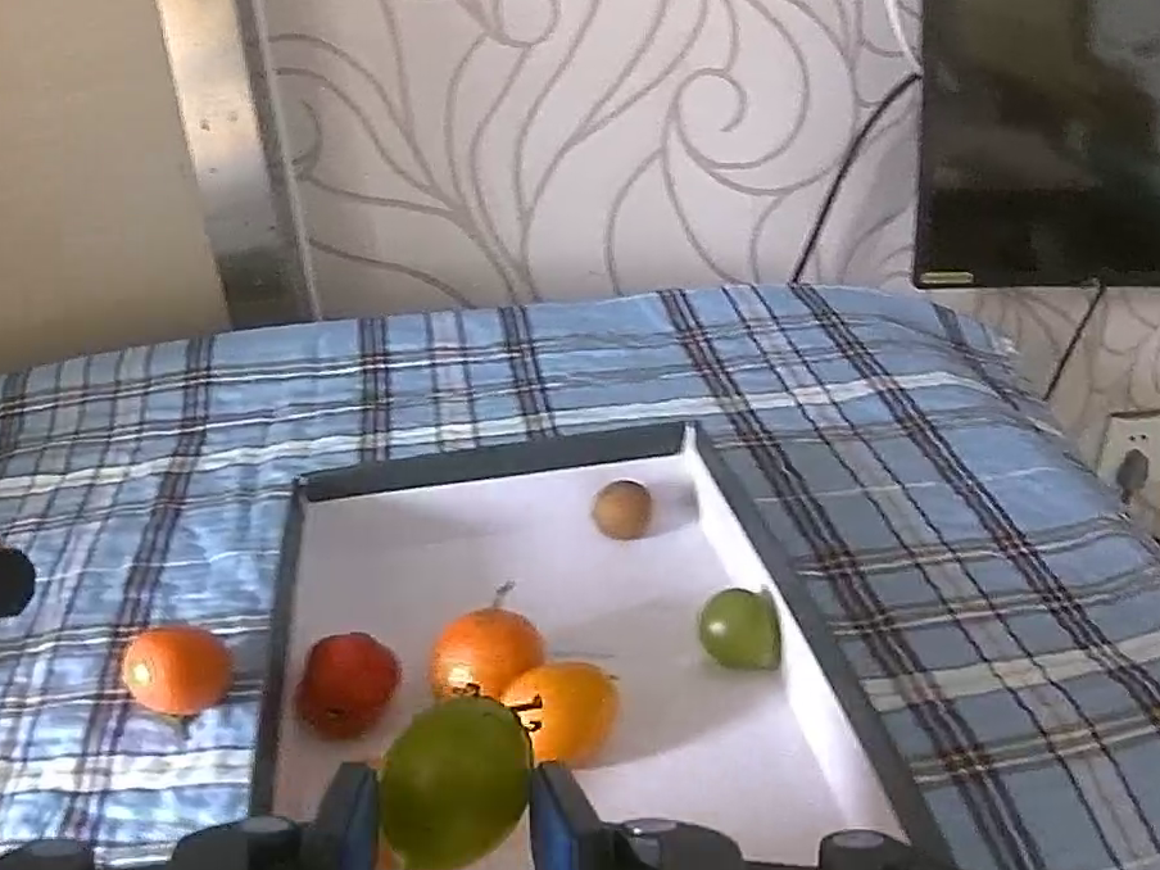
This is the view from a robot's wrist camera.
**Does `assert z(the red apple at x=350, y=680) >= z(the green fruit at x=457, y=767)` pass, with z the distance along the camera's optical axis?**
yes

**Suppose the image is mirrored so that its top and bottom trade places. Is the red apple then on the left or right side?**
left

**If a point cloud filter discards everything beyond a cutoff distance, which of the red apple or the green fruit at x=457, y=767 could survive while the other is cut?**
the green fruit

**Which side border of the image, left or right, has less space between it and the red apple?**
left

